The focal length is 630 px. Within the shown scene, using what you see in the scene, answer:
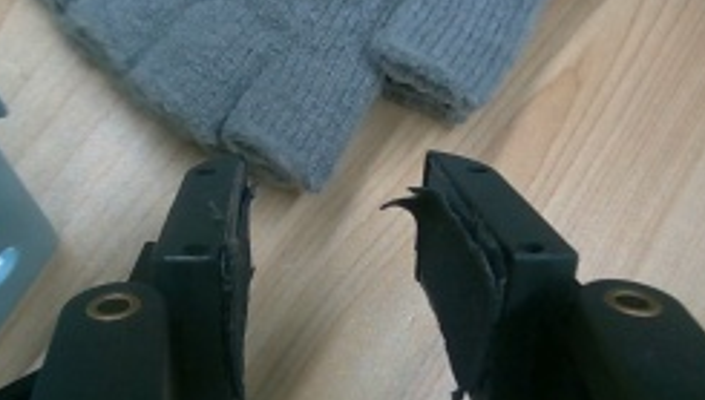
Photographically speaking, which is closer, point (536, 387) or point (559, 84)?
point (536, 387)

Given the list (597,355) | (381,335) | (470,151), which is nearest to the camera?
(597,355)

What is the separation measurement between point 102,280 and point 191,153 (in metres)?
0.036

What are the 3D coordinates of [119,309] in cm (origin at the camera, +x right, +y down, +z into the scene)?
(-2.9, 1.3, 7.4)

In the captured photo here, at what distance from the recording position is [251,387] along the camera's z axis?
0.131 m

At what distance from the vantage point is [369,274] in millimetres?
144

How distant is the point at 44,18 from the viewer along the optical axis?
15.2cm

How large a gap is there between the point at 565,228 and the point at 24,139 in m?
0.131

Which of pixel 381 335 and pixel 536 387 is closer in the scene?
pixel 536 387

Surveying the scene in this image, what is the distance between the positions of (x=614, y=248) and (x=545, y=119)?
0.037 m

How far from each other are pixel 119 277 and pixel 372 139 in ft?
0.225

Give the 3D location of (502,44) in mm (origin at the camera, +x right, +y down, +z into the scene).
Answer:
(36, -38, 158)

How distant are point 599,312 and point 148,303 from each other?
53 mm

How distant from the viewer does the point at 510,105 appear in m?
0.167

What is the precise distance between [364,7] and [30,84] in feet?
0.279

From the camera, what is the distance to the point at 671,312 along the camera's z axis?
7.6 cm

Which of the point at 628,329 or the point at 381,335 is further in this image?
the point at 381,335

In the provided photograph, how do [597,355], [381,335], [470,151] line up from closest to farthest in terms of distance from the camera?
[597,355] < [381,335] < [470,151]

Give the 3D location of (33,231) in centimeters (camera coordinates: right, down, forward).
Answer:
(-6.2, 0.6, 11.6)

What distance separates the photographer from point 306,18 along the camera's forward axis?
16.0 centimetres

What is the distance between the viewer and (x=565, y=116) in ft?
0.552

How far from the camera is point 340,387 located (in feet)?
0.440

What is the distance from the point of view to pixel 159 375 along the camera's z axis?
6.2cm
